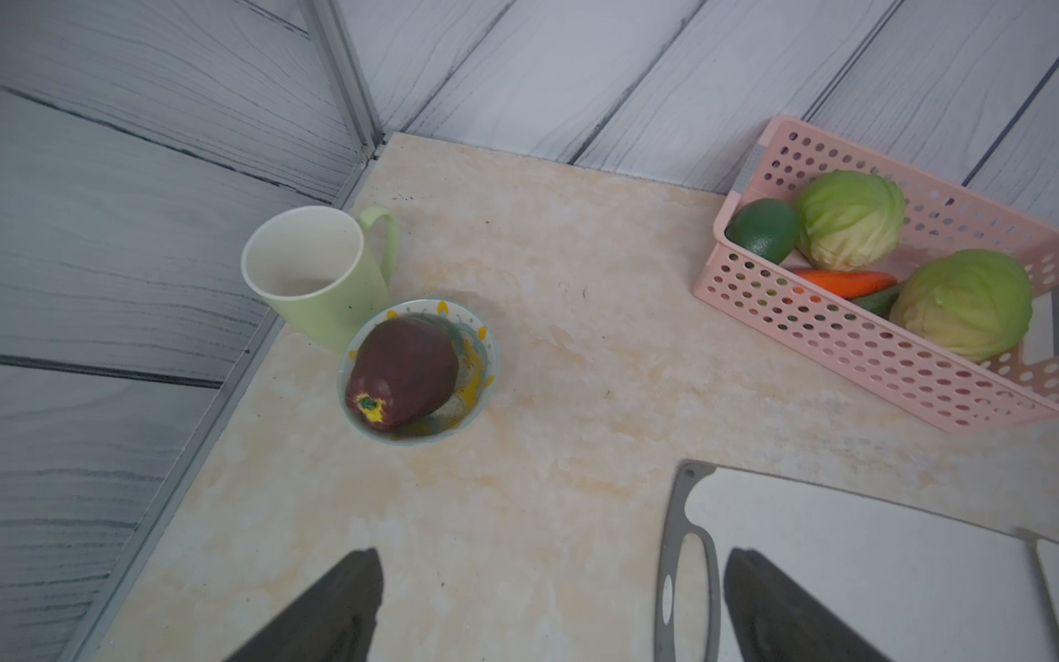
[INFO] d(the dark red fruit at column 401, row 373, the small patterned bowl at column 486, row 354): 7cm
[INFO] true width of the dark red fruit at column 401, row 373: 7cm
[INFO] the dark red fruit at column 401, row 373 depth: 26cm
